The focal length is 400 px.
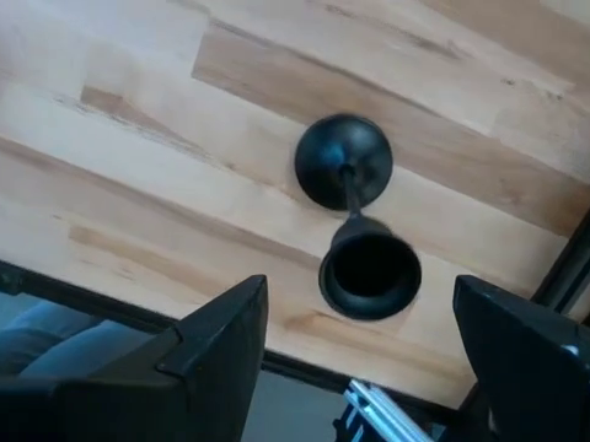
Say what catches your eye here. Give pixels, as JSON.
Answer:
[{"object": "black candle stick holder", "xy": [353, 210]}]

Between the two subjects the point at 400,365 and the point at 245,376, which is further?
the point at 400,365

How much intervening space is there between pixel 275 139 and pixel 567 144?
0.688ft

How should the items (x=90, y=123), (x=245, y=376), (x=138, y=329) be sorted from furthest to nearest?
(x=138, y=329) → (x=90, y=123) → (x=245, y=376)

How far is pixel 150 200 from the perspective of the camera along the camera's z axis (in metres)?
0.300

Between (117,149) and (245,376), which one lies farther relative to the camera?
(117,149)

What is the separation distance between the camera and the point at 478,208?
0.949 feet

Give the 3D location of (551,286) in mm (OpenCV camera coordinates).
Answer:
(204, 52, 298)

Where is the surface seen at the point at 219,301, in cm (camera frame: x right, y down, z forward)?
(-1.6, 1.8, 8.9)

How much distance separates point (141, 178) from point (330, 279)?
0.210m

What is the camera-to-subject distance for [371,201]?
0.280 meters

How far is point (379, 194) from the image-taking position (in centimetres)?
27.9

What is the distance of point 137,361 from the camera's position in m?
0.064

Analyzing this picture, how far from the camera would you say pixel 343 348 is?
1.106 ft

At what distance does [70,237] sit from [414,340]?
11.24 inches

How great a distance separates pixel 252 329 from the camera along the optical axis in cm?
9.0

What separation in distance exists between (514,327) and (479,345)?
0.053ft

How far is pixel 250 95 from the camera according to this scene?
27.1 cm
